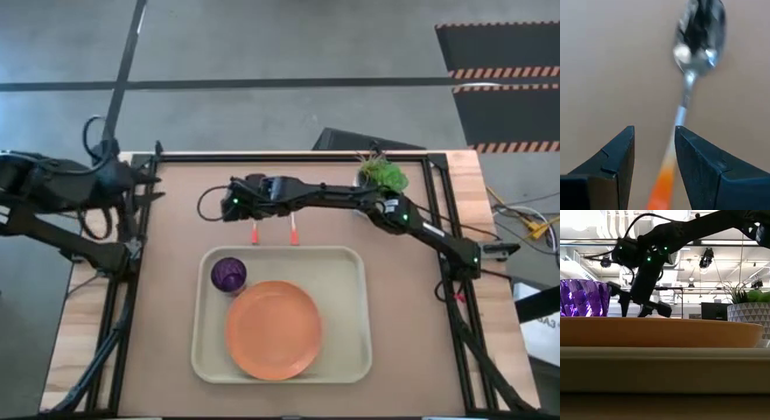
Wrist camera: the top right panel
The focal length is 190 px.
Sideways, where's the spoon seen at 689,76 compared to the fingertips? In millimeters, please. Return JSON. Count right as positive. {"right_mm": 27}
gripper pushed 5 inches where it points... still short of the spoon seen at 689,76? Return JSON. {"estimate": false}
